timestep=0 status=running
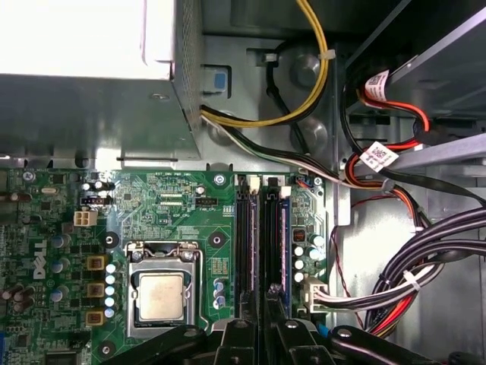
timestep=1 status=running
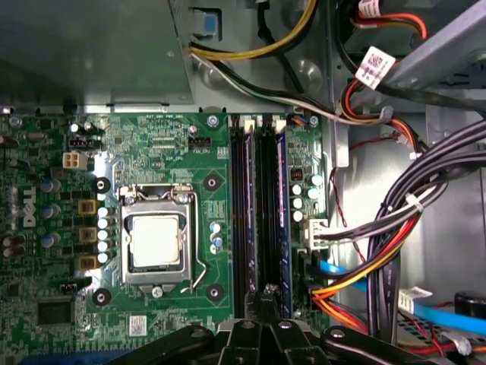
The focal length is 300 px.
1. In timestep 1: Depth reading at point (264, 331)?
The camera is 0.114 m from point (264, 331).
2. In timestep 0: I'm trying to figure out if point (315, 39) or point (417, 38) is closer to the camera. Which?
I'd say point (417, 38).
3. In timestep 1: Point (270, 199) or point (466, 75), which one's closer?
The nearer one is point (270, 199).
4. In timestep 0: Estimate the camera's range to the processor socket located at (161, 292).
Depth: 0.205 m.
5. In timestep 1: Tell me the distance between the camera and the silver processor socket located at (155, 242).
0.198 m from the camera.
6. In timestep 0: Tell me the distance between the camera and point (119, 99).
Somewhere near 0.093 m.
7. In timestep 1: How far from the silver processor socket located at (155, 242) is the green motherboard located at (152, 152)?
It comes to 0.061 m.
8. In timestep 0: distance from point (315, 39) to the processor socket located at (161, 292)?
It's about 0.220 m.
